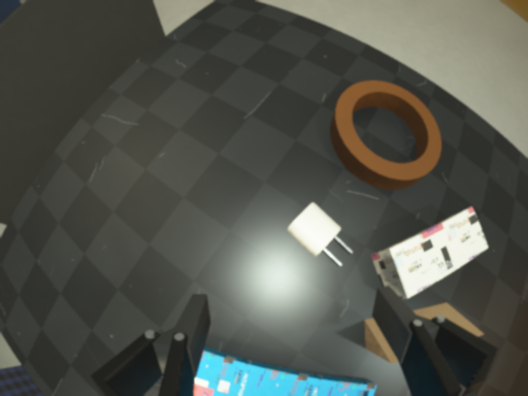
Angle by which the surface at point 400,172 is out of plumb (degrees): 90 deg
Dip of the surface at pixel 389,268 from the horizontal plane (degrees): 90 deg
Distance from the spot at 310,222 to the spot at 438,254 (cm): 10.0 centimetres
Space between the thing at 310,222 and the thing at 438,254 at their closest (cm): 1.9 centimetres
